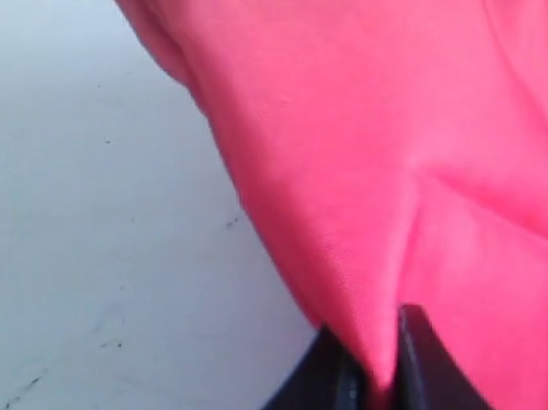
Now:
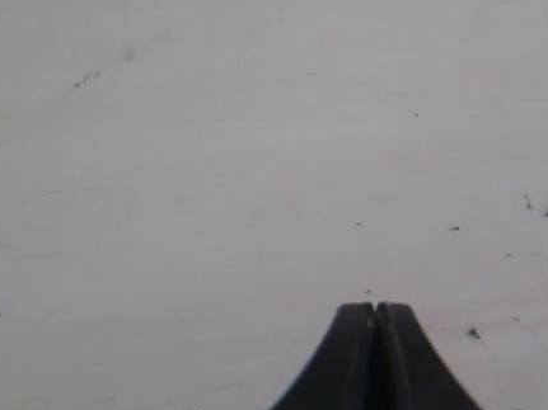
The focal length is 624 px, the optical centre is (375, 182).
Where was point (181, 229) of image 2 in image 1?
hidden
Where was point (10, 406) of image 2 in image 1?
out of view
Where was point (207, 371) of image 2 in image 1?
out of view
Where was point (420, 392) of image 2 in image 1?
on the gripper
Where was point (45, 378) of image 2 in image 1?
out of view
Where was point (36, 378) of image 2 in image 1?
out of view
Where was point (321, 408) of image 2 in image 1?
on the gripper
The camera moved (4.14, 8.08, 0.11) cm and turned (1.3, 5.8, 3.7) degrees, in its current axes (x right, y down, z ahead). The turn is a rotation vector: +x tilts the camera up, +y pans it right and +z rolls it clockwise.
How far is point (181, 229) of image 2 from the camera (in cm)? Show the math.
In image 1: hidden, so can't triangulate
Depth ~ 28.0 cm
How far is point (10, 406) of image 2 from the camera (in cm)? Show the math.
In image 1: out of view, so can't triangulate
Depth ~ 24.4 cm
